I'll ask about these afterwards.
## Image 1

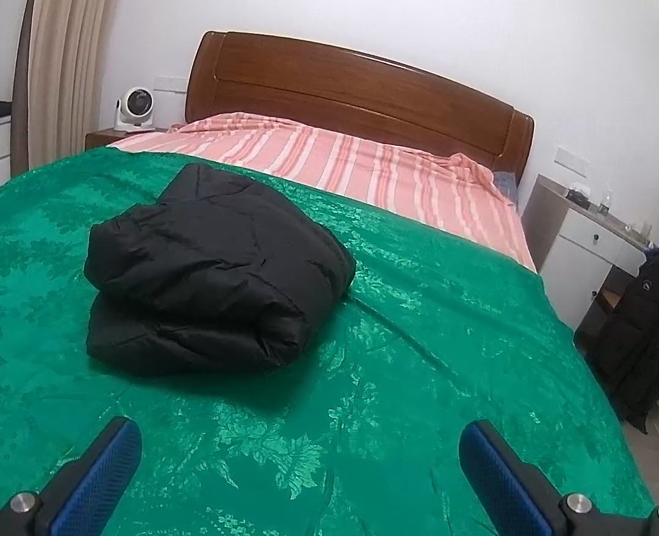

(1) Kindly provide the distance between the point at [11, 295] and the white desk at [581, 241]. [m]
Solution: 2.18 m
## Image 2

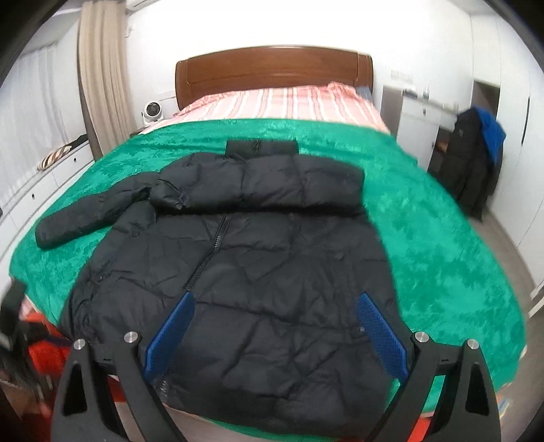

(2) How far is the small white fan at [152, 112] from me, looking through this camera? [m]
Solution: 1.83 m
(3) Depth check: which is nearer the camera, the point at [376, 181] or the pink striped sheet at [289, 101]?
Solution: the point at [376, 181]
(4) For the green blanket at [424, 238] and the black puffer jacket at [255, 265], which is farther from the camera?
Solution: the green blanket
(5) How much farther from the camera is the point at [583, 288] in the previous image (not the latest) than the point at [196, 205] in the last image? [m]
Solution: 1.36 m
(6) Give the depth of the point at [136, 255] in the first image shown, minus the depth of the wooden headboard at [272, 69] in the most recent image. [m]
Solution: -1.16 m
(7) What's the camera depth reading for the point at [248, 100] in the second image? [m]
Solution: 1.46 m
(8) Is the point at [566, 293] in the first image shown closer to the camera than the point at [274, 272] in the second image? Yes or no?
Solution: no
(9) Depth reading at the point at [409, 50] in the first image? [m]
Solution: 1.82 m
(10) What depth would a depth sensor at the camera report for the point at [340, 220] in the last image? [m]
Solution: 0.35 m
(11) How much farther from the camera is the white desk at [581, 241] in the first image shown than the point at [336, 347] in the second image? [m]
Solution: 1.46 m
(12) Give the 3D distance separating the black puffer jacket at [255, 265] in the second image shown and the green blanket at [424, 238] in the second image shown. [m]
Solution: 0.34 m
